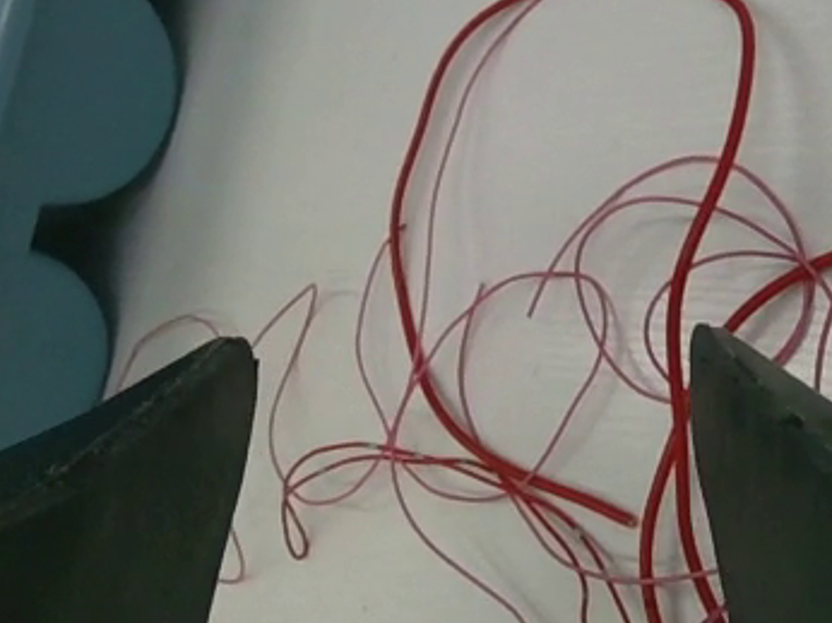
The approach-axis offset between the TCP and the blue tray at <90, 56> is 21 cm.
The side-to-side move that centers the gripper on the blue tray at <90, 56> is 16 cm left.
